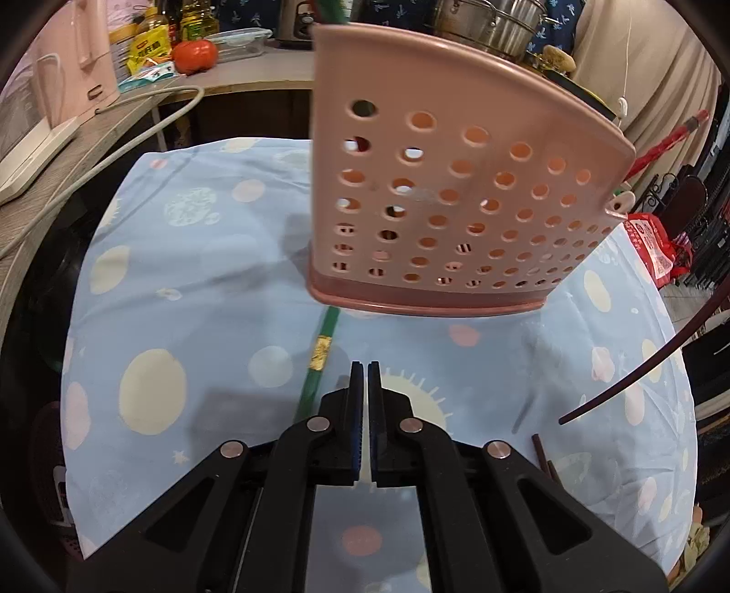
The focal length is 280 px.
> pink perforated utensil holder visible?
Yes
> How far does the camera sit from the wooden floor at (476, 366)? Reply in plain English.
The camera can't see the wooden floor from here.
